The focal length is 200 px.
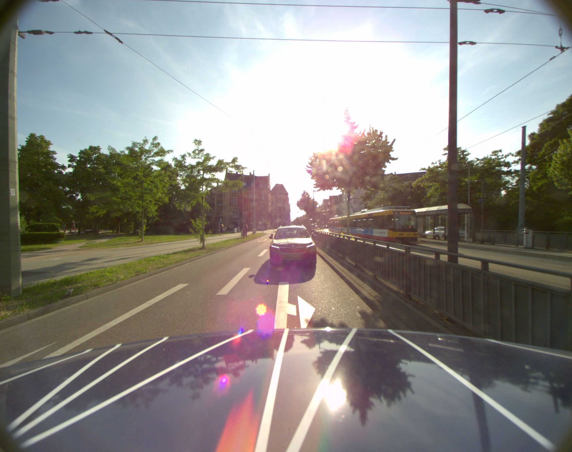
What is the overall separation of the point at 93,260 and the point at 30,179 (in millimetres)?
24746

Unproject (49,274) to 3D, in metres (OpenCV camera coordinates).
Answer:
(-8.06, 1.58, 6.82)

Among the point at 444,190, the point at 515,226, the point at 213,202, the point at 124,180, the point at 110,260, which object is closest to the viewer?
the point at 110,260

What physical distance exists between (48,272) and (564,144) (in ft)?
73.1

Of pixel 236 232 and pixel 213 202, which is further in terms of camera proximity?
pixel 213 202

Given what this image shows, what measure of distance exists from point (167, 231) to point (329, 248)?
2958 cm

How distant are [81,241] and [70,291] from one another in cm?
2092

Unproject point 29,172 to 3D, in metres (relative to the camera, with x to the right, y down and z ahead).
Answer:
(-27.66, -5.97, 21.55)

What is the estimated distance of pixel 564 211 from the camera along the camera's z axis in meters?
25.0

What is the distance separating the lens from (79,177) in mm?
25876

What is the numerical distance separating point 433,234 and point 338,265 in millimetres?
16411

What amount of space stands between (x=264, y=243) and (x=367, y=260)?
47.7ft

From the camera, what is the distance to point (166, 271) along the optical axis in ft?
24.8

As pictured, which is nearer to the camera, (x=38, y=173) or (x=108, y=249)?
(x=108, y=249)

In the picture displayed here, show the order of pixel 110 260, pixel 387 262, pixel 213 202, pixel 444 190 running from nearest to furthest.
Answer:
pixel 387 262
pixel 110 260
pixel 444 190
pixel 213 202

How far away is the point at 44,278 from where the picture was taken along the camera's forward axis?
253 inches

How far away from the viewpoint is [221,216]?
236ft

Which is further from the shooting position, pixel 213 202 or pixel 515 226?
pixel 213 202

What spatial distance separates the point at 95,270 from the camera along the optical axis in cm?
752

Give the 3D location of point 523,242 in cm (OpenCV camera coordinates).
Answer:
(1338, 82, 1136)

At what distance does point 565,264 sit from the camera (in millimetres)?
8069

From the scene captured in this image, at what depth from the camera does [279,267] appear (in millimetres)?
8057

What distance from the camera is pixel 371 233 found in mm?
20456
